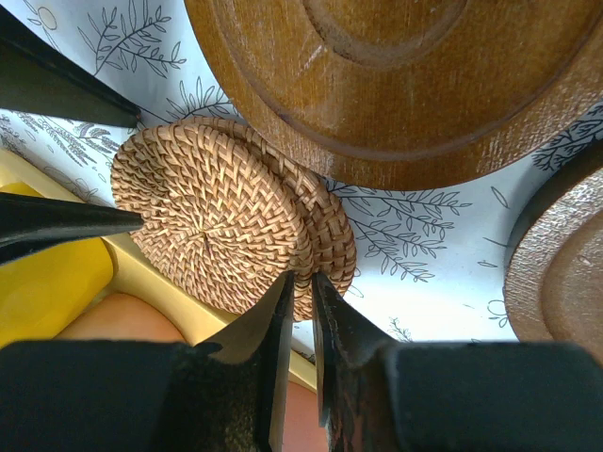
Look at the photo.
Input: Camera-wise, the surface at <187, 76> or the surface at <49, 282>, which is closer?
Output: the surface at <187, 76>
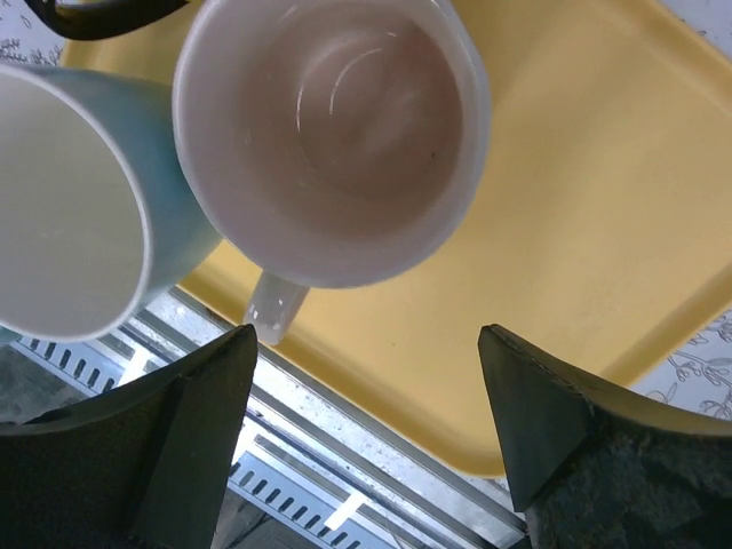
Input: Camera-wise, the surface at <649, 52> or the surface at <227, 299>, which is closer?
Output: the surface at <649, 52>
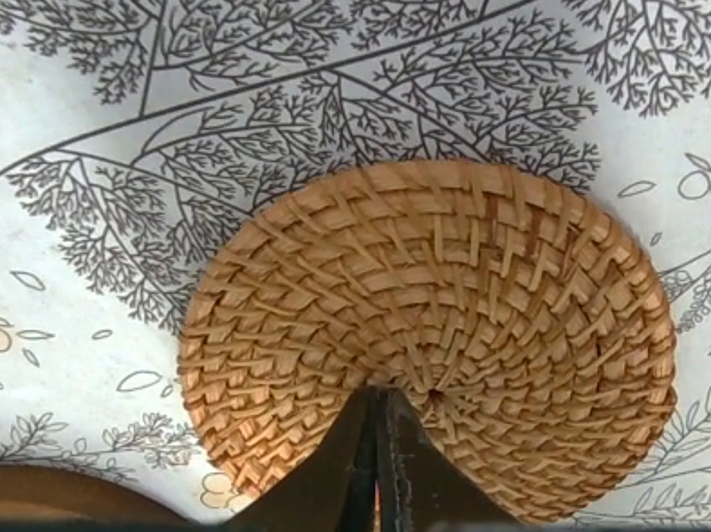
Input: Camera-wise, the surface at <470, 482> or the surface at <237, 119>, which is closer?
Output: the surface at <470, 482>
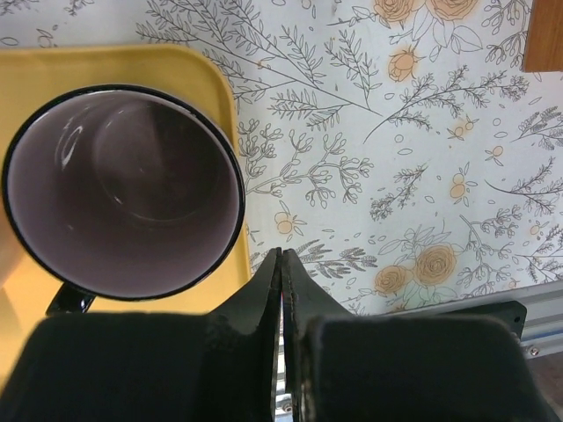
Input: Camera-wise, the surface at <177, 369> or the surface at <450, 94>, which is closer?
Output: the surface at <177, 369>
